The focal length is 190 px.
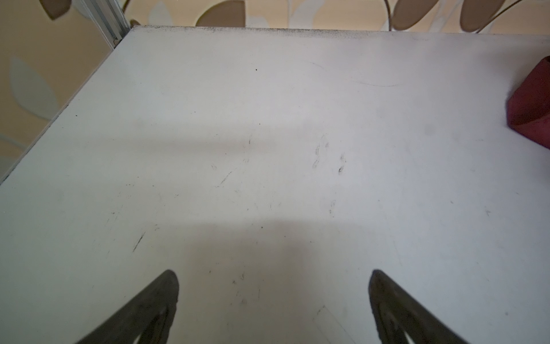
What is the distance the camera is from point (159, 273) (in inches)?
5.53

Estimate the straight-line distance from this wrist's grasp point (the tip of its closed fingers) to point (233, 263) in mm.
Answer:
60

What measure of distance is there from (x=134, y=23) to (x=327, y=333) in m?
0.524

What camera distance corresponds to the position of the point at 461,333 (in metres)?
0.123

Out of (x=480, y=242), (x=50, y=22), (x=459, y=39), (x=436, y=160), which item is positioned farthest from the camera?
(x=459, y=39)

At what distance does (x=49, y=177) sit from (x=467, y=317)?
35.4 centimetres

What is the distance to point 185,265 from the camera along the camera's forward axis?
5.62 inches

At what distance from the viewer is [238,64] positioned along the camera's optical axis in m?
0.281

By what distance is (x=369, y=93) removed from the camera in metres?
0.249

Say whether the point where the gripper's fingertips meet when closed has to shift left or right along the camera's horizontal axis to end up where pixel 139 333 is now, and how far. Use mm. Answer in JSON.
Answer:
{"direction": "left", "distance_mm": 47}

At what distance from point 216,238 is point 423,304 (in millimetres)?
154

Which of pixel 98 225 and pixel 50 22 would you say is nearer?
pixel 98 225

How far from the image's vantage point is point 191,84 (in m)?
0.256

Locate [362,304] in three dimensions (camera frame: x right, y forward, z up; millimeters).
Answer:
(60, 131, -86)

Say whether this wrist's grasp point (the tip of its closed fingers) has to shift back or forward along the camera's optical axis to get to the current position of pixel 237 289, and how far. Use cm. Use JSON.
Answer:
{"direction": "forward", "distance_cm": 4.1}

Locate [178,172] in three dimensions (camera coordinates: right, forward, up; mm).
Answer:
(-92, 184, -2)

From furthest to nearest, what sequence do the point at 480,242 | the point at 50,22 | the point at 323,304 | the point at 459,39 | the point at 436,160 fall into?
the point at 459,39 → the point at 50,22 → the point at 436,160 → the point at 480,242 → the point at 323,304

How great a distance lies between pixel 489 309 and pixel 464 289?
1.6 centimetres

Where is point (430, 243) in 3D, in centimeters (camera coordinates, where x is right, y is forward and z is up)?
(12.3, 15.2, -5.4)

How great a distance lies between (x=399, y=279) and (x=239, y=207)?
132 mm

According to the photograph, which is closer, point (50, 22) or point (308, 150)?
point (308, 150)

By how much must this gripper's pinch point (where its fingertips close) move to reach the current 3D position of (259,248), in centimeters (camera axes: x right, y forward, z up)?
(-1.1, 5.5, -0.6)

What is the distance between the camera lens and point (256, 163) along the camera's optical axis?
0.624 ft

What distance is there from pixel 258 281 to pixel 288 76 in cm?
23.6

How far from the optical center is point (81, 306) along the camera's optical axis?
130 mm

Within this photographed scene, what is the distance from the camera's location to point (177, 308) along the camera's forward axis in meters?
0.129
